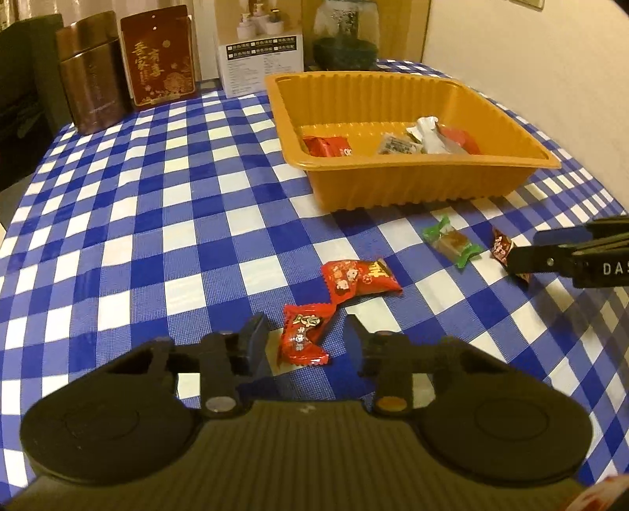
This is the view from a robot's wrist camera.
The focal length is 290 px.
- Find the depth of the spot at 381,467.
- 4.1 centimetres
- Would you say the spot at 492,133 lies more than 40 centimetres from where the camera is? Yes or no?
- no
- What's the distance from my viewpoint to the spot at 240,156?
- 28.9 centimetres
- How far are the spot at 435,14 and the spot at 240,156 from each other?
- 65.1 centimetres
